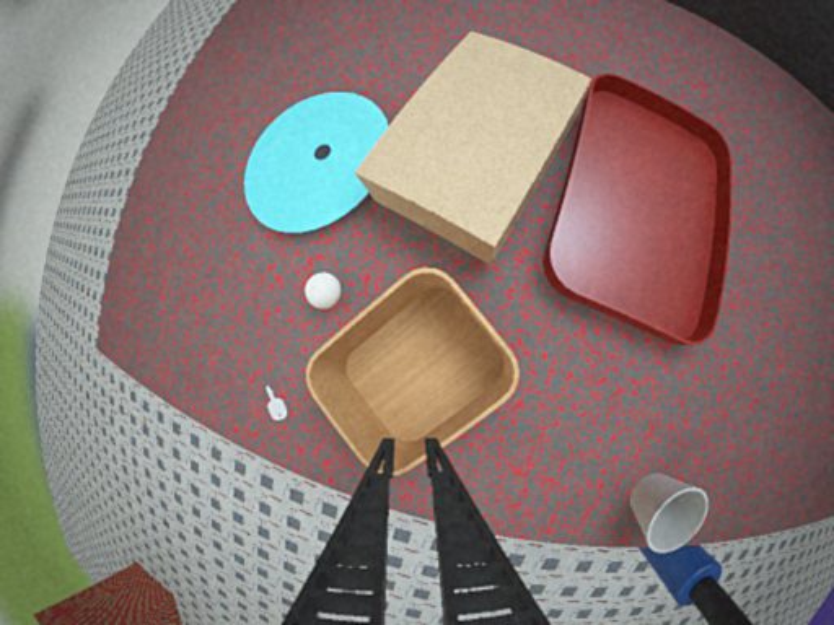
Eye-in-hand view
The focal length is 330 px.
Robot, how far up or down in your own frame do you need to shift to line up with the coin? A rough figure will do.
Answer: Up: 207 millimetres
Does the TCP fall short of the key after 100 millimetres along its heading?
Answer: Yes
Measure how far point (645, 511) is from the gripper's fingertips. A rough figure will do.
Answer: Approximately 296 millimetres
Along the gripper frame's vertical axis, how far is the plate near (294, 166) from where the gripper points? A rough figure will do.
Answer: Up: 192 millimetres
